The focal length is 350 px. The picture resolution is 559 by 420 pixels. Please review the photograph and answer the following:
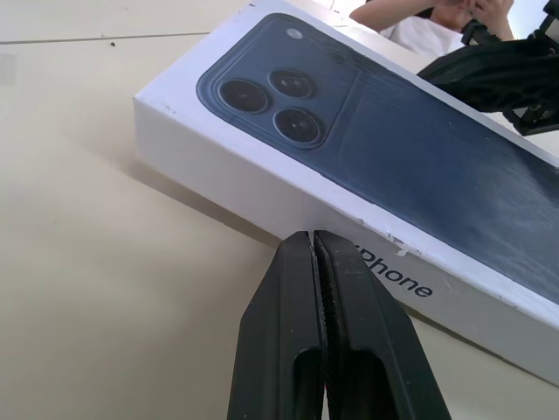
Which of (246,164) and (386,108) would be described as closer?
(246,164)

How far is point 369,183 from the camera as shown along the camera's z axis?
0.330 ft

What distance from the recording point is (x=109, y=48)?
0.18 m

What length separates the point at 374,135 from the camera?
0.12m

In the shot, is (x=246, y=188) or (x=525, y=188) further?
(x=525, y=188)

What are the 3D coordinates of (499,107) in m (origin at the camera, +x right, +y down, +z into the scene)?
(0.104, -0.050, 0.162)

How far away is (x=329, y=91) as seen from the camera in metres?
0.12

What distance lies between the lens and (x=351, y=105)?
12.4cm

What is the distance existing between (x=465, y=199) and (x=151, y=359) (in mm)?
107

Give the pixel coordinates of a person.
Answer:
[419,22]

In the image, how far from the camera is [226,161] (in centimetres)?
9.3

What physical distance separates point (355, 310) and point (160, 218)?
7.5 centimetres

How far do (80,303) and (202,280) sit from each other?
3.3 centimetres

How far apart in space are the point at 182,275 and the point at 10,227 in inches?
1.93

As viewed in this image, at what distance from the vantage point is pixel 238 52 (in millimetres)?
117

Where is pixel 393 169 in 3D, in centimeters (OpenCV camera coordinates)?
(3.6, -1.3, 10.9)

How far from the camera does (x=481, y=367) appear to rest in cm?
12.1
